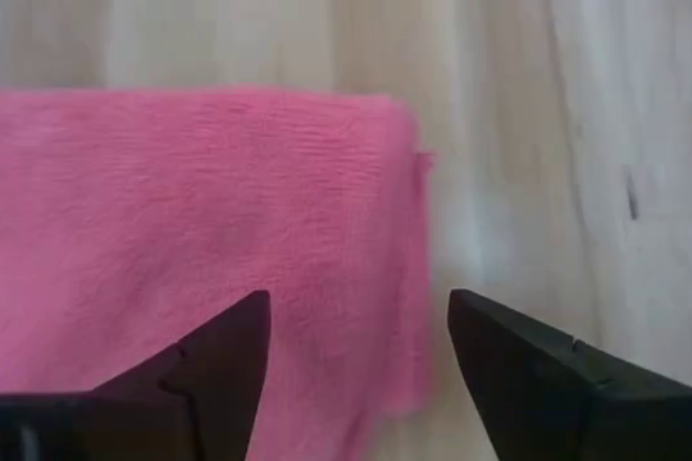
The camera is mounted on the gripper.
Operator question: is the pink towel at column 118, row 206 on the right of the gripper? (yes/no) no
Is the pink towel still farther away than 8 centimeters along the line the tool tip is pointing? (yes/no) no
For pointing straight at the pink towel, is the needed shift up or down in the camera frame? up
